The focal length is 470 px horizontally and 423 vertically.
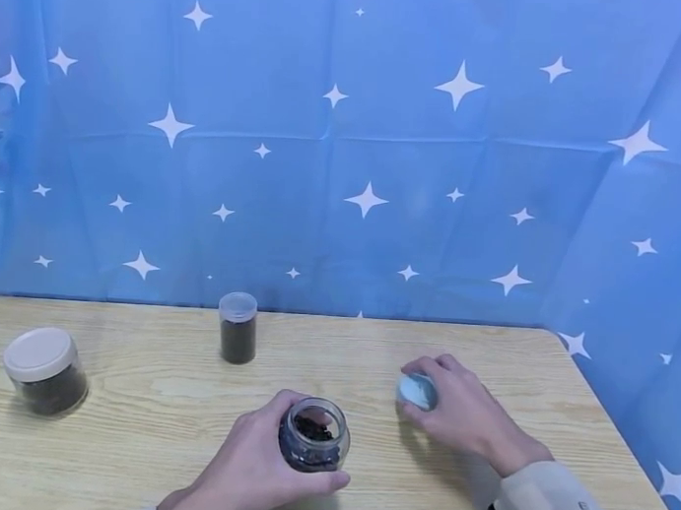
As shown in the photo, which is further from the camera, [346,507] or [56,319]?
[56,319]

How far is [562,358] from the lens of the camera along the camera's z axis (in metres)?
0.823

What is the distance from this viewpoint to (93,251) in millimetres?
699

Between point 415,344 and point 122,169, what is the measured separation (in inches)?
21.58

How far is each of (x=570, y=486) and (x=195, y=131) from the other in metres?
0.594

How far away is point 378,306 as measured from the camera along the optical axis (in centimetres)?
81.5

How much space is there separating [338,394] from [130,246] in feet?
1.333

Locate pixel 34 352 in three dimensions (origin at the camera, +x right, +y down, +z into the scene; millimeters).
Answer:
(-379, 136, 536)

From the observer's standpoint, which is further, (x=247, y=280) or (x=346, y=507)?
(x=247, y=280)

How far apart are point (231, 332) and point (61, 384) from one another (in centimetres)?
23.6

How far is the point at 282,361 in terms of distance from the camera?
729 mm

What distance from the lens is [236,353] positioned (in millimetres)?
698

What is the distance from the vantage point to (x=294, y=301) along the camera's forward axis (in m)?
0.794

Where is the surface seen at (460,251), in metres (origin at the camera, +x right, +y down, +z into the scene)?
(0.184, -0.008, 0.768)

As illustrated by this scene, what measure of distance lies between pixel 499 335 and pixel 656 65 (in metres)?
0.479

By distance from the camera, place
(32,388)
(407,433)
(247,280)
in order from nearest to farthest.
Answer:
(32,388)
(407,433)
(247,280)

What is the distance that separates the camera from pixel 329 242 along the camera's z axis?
738 millimetres

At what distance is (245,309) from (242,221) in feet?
0.493

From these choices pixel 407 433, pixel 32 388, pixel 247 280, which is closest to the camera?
pixel 32 388

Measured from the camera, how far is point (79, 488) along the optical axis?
52.2 cm

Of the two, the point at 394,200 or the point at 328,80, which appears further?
the point at 394,200

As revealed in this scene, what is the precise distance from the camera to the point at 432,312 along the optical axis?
2.716 feet

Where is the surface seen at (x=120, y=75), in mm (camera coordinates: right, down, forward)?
(-272, -248, 532)
